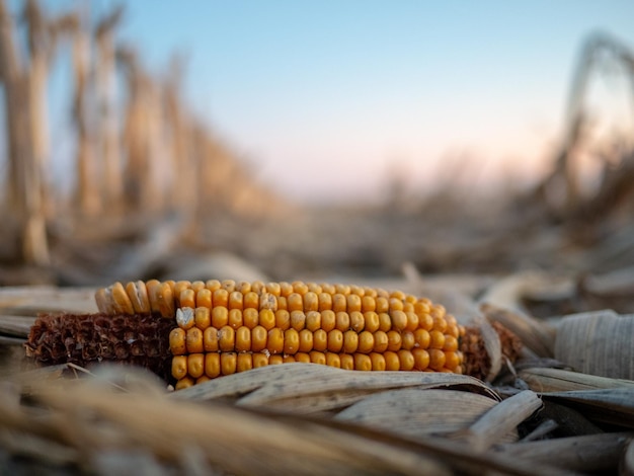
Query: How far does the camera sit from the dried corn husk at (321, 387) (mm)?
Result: 226 mm
